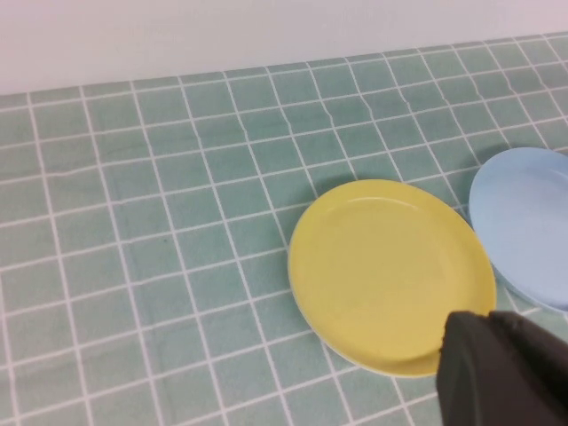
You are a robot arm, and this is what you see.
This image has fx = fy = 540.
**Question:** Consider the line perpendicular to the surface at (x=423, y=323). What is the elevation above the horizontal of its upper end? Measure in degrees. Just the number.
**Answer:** 87

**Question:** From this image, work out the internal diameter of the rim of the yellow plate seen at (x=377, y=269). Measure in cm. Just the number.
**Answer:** 18.9

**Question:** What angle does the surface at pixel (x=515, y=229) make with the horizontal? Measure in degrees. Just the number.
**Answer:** 3

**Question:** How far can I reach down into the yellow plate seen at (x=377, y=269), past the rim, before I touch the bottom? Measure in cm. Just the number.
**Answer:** 1.4

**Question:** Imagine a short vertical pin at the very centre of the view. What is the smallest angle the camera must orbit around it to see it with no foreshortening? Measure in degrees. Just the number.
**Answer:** 58

